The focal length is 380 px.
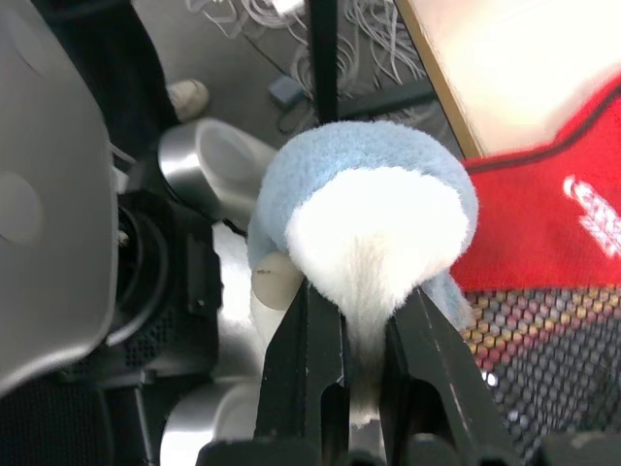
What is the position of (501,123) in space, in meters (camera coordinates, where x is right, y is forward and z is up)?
(0.098, 0.191, 0.055)

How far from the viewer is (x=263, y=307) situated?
0.10 meters

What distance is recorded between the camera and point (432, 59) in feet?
0.71

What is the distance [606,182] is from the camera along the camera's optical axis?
0.18 metres

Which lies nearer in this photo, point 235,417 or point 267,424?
point 267,424

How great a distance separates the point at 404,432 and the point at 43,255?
0.349 ft

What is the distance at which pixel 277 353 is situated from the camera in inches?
2.62

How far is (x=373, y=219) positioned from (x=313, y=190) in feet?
0.04

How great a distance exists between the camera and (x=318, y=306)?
0.07 m

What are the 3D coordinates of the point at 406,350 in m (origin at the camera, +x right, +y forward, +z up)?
(0.017, 0.065, -0.020)

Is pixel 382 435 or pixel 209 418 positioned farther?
pixel 209 418

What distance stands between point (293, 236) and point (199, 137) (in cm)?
26.7

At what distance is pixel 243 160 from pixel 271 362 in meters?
0.30

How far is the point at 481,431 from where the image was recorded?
0.182 feet

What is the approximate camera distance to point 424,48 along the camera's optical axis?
8.64 inches

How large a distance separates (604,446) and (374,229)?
0.147 ft

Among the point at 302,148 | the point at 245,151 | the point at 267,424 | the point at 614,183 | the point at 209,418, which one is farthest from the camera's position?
the point at 245,151

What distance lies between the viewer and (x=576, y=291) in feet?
0.55

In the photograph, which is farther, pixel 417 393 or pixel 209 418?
pixel 209 418

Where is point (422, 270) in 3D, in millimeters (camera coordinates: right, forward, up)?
(22, 73, -7)

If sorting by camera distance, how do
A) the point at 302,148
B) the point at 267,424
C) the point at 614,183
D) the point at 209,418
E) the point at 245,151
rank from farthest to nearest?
the point at 245,151, the point at 209,418, the point at 614,183, the point at 302,148, the point at 267,424

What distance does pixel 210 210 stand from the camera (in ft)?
1.09
